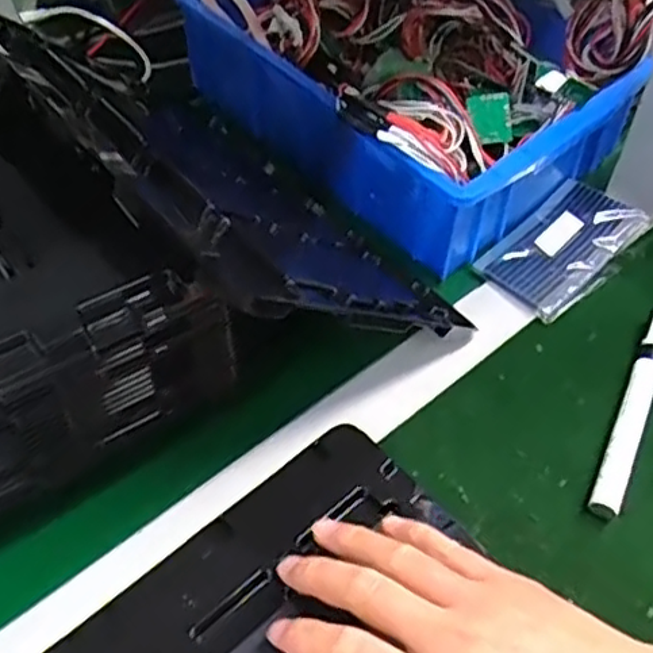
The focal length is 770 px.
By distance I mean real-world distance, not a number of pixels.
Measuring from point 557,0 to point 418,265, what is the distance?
0.20 metres

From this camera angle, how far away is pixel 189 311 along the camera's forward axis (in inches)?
13.52

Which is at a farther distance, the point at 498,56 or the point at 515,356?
the point at 498,56

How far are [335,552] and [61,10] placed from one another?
41.9 centimetres

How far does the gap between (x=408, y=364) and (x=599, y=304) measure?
13.2 centimetres

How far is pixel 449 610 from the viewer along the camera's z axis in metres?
0.31

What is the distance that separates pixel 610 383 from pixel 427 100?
0.21m

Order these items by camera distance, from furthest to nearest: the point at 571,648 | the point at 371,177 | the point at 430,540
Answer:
1. the point at 371,177
2. the point at 430,540
3. the point at 571,648

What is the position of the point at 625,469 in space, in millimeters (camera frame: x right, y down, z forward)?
(155, 74, 396)

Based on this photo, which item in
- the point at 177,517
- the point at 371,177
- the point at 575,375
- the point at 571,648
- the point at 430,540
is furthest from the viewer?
the point at 371,177

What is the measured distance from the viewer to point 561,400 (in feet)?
1.45

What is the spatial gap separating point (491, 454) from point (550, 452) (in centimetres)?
3.4

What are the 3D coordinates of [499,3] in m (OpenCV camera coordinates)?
(0.116, -0.216, 0.504)

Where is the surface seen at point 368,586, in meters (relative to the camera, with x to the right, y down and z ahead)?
(0.018, 0.107, 0.324)

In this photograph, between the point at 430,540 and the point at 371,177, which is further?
the point at 371,177

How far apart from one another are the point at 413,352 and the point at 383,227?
101 mm

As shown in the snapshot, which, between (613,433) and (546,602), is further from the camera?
(613,433)

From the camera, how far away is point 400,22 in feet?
1.77

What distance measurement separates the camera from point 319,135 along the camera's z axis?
51.8 centimetres

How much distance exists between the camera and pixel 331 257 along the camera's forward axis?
1.437 ft

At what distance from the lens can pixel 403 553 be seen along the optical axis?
0.34m

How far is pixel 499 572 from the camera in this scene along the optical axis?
1.103 ft

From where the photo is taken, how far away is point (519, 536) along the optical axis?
395 millimetres
